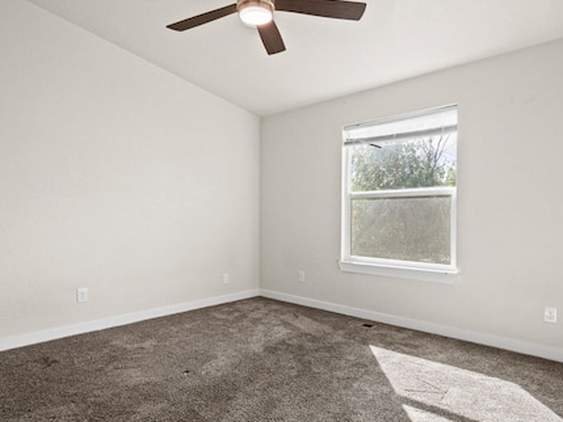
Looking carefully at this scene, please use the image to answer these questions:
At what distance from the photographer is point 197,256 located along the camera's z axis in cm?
440

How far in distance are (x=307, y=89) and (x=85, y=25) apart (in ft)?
7.10

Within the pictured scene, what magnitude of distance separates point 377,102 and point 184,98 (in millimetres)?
2085

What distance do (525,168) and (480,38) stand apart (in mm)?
1035

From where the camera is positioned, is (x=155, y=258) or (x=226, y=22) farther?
(x=155, y=258)

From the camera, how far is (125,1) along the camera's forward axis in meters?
3.07

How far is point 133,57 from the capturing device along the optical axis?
3.86 m

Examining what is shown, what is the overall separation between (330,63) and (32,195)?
2824 mm

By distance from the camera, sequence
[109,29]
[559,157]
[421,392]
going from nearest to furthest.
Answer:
[421,392]
[559,157]
[109,29]

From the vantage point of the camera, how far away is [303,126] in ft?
15.0

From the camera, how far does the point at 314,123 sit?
176 inches

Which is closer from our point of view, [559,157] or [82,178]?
[559,157]

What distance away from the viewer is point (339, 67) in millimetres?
3547

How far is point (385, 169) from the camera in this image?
3936 millimetres

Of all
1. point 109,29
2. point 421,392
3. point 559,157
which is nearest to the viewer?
point 421,392

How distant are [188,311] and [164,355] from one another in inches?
52.3

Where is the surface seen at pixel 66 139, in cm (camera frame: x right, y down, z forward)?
(-191, -64, 342)

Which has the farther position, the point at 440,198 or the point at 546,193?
the point at 440,198

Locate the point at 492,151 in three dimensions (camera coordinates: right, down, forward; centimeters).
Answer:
(171, -48, 311)

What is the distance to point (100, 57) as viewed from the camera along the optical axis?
11.9 feet

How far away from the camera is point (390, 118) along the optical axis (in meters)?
3.80

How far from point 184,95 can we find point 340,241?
237cm

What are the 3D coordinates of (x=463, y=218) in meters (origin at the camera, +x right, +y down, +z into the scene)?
(1.55, 0.06, 3.29)
